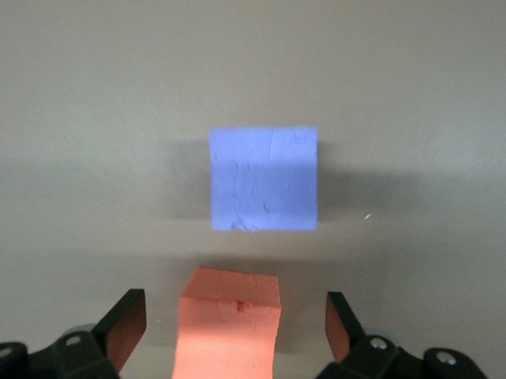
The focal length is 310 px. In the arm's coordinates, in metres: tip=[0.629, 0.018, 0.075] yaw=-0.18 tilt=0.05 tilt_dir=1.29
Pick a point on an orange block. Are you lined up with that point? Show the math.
Orange block: at (230, 327)
Where the gripper would land: (240, 277)
Error right in the image ≈ -0.006 m
Error up in the image ≈ -0.018 m
Image right, in the arm's axes = (cos(yaw), sin(yaw)) = (cos(-0.18), sin(-0.18)) = (0.984, -0.179)
Image up, in the arm's axes = (-sin(yaw), cos(yaw)) = (0.179, 0.984)
Move = error right × image right + error up × image up = -0.006 × (0.984, -0.179) + (-0.018) × (0.179, 0.984) = (-0.009, -0.017) m
New position = tip + move = (0.629, 0.018) + (-0.009, -0.017) = (0.620, 0.001) m
Length of the move = √((-0.009)² + (-0.017)²) = 0.019 m
Lined up (within 0.02 m)? 0.019 < 0.02, so yes
